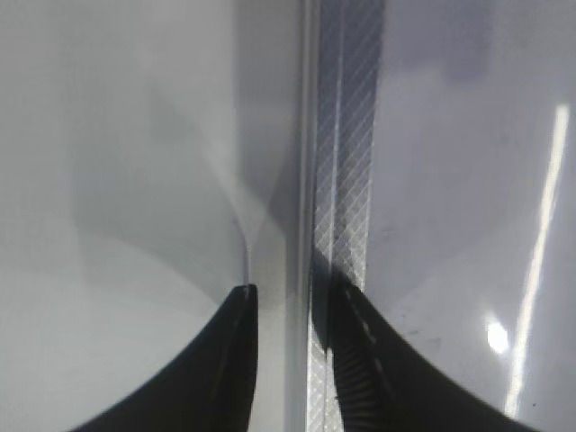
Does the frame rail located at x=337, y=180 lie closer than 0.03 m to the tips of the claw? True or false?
false
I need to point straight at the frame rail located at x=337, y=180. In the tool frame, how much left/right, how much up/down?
right: 0.010 m and up: 0.040 m
